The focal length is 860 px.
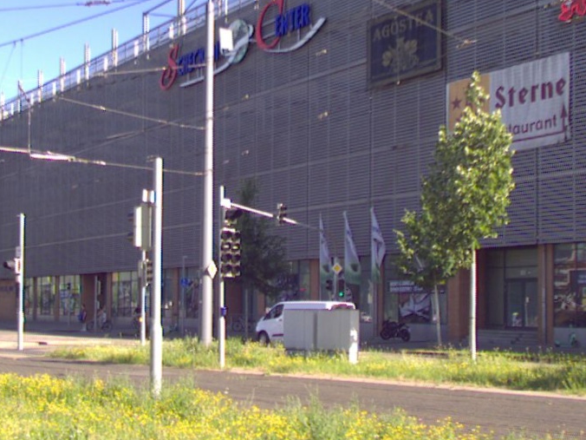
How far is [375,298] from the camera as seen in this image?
1954 inches

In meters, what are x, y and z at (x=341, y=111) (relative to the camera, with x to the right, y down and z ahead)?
(3.22, -7.29, 61.75)

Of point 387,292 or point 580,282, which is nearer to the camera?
point 580,282

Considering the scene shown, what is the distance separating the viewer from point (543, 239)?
137 feet

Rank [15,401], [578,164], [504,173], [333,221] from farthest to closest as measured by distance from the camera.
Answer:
[333,221] > [578,164] > [504,173] > [15,401]

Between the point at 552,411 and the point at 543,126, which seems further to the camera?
the point at 543,126

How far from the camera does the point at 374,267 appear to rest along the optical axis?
1850 inches

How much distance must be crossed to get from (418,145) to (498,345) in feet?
36.6

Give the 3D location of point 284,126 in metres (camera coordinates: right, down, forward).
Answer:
(-0.75, -6.82, 66.44)

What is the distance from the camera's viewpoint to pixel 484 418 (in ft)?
42.5

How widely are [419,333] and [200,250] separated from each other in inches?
807

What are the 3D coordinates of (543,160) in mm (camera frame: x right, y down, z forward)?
(11376, -2556, 41653)

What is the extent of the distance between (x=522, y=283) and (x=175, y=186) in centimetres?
2997

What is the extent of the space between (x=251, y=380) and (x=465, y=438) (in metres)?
10.9

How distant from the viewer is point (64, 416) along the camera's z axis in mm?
10929

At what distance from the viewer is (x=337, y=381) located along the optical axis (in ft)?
64.5

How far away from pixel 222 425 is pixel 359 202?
40871 millimetres

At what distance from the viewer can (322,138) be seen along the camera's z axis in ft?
176

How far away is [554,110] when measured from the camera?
41.4 meters

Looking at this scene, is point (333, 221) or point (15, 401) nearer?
point (15, 401)

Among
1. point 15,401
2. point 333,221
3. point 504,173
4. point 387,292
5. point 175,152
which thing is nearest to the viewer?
point 15,401

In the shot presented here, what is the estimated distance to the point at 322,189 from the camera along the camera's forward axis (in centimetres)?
5317

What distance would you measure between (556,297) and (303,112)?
25.5m
